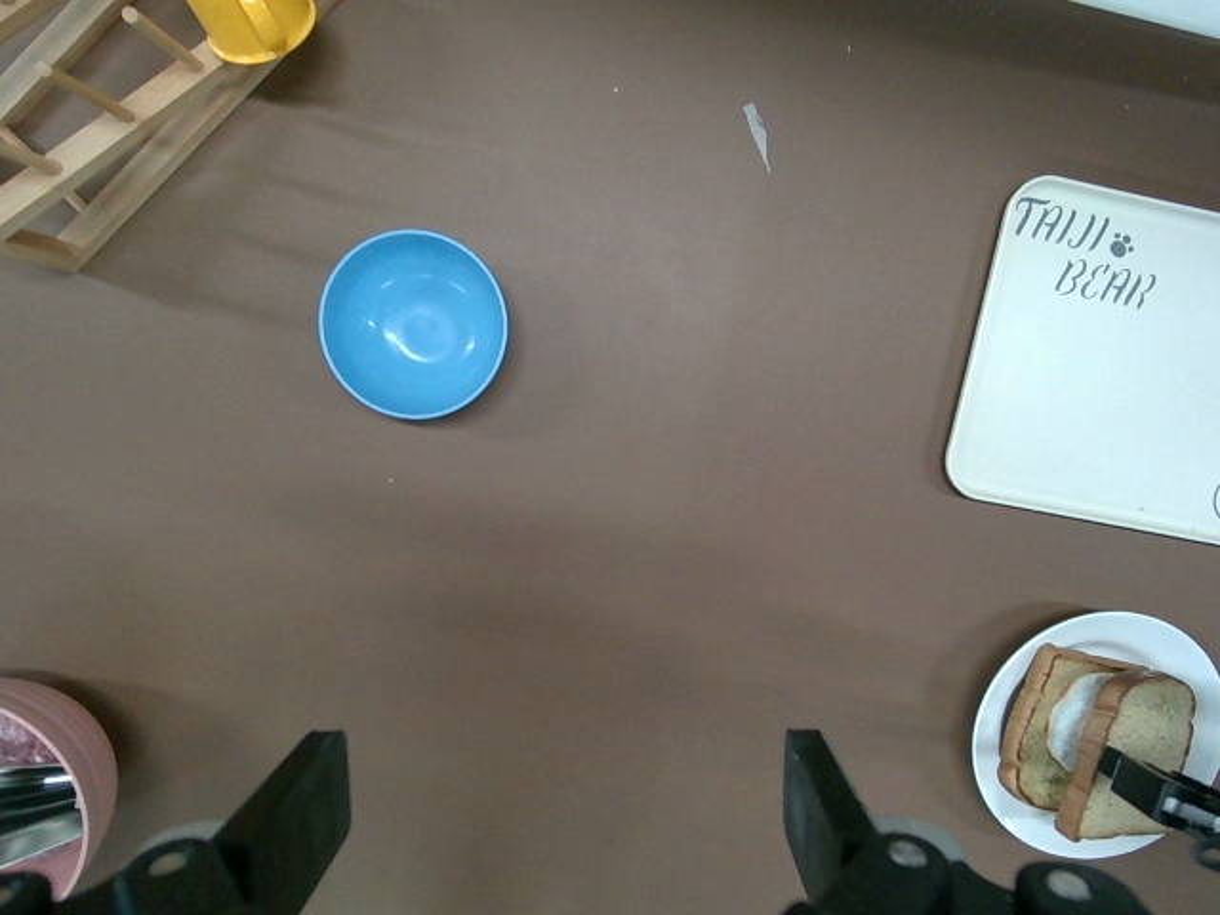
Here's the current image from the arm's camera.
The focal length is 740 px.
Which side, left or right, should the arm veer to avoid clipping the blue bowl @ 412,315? Right.
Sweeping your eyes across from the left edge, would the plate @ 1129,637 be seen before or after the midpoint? After.
